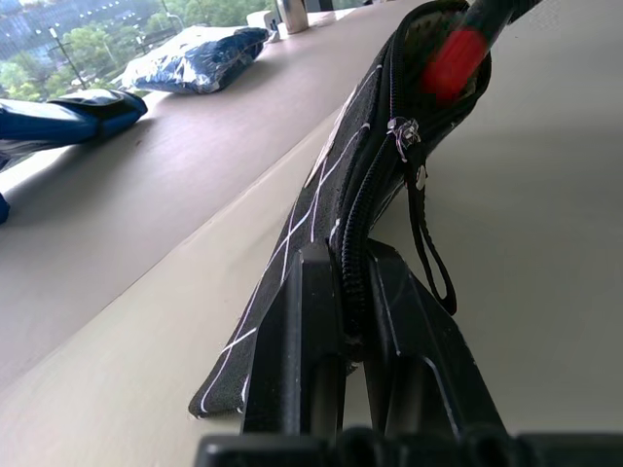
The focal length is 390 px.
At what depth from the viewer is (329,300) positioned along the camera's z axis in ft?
0.22

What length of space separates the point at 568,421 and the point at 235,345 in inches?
4.55

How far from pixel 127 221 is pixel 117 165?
4.42 inches

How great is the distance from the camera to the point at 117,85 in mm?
457

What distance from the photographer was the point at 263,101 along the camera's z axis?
0.40 m

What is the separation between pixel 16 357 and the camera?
201 millimetres

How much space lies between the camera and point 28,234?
0.987ft

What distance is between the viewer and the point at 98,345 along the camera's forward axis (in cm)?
19.3

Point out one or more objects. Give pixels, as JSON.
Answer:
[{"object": "black strap", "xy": [427, 244]}]

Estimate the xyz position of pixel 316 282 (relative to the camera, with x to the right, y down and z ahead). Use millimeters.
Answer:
(1, 9, 72)

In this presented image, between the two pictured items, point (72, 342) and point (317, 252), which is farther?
point (72, 342)

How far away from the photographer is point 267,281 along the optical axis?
14.5 cm

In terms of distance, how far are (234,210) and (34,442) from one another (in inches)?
6.18

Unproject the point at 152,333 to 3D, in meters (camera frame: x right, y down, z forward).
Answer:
(-0.080, 0.050, 0.191)

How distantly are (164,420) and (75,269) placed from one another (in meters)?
0.14

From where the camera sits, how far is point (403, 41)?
11.5 cm

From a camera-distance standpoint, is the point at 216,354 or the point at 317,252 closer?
the point at 317,252

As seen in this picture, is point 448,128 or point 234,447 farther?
point 448,128
